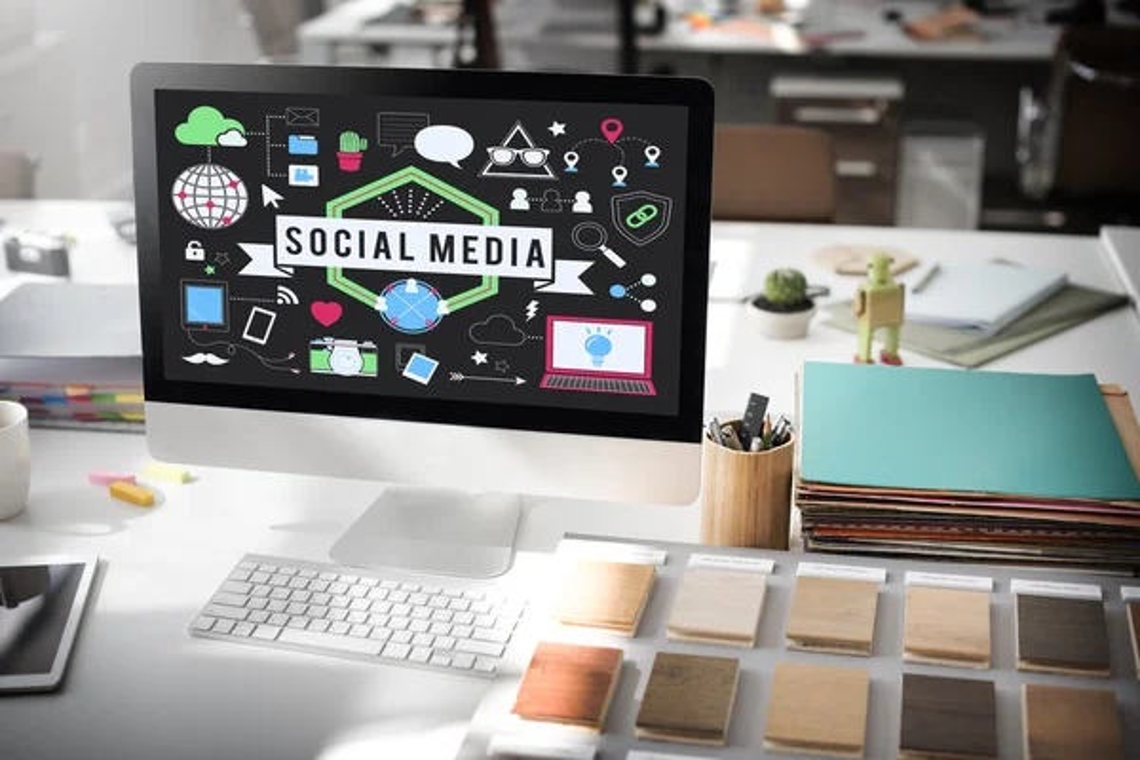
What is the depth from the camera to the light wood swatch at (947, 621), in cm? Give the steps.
Opposite edges: (904, 627), (990, 626)
True size across the line of sight ~ 7.6 cm
Size in pixels = sqrt((990 - 904)**2 + (627 - 626)**2) = 86 px
Focal length ~ 1360 px
Distance from the camera = focal length * true size / size in pixels = 1360 * 7.6 / 86 = 120.2 cm
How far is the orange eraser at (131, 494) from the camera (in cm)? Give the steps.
Opposite edges: (109, 486), (155, 502)
True size across the line of sight ~ 5.6 cm
Size in pixels = sqrt((155 - 109)**2 + (502 - 486)**2) = 49 px
Distance from the camera = focal length * true size / size in pixels = 1360 * 5.6 / 49 = 155.4 cm
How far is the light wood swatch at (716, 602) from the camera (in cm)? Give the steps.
Opposite edges: (672, 602), (761, 611)
True size across the line of sight ~ 8.1 cm
Size in pixels = sqrt((761 - 672)**2 + (611 - 602)**2) = 89 px
Distance from the camera = focal length * true size / size in pixels = 1360 * 8.1 / 89 = 123.8 cm
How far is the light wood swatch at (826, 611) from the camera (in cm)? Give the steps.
Opposite edges: (789, 611), (875, 619)
True size across the line of sight ~ 7.7 cm
Size in pixels = sqrt((875 - 789)**2 + (619 - 611)**2) = 86 px
Distance from the camera = focal length * true size / size in pixels = 1360 * 7.7 / 86 = 121.8 cm
